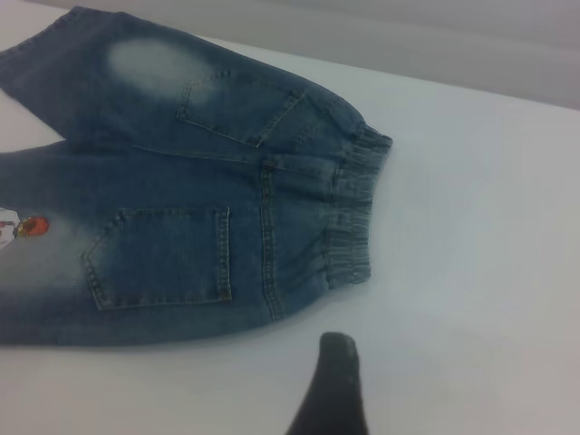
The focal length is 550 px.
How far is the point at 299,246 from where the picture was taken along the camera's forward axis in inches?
20.82

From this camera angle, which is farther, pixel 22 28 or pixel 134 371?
pixel 22 28

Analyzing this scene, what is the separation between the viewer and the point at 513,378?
0.477m

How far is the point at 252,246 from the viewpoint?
1.731ft

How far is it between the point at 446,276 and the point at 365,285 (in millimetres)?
81

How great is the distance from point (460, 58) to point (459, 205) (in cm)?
27.8

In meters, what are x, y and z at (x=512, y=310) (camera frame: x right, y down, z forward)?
(0.212, 0.082, 0.519)

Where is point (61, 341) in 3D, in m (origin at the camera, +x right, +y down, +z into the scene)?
(-0.193, 0.102, 0.479)

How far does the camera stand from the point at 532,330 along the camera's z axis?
1.661 ft

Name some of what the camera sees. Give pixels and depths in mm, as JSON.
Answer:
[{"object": "waistband", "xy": [353, 218], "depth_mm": 554}]

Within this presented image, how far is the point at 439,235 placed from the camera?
57.3cm

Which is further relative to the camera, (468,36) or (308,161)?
(468,36)

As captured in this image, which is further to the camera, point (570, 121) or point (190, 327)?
point (570, 121)

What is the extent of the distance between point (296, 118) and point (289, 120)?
11mm

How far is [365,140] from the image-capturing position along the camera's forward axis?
25.19 inches

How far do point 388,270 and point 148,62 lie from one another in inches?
17.57

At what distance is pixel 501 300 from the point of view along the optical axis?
52.5 cm

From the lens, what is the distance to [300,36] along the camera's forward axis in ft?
2.674
